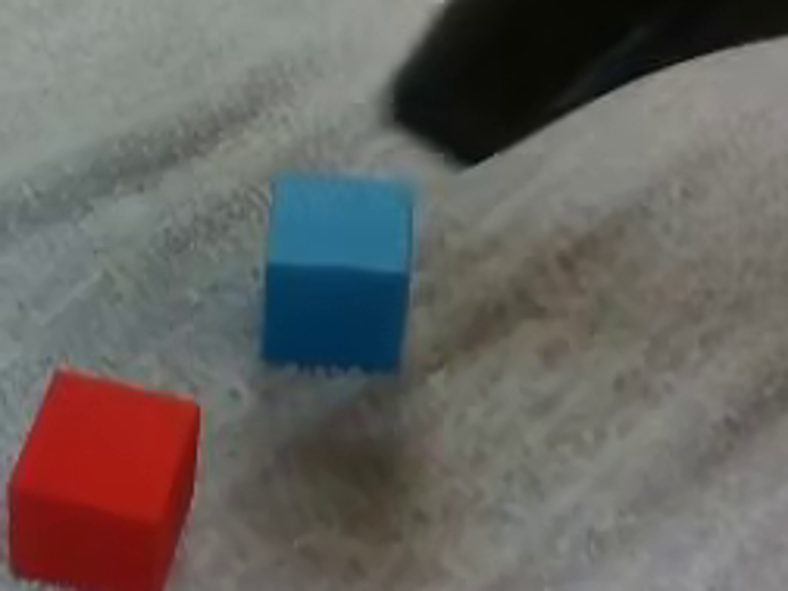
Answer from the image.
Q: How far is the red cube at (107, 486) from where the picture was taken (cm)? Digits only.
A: 45.3
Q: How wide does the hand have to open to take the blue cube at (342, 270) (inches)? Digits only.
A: 1.6
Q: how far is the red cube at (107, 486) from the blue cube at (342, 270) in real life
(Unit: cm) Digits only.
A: 9.6
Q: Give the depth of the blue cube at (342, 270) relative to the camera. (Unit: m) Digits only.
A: 0.506
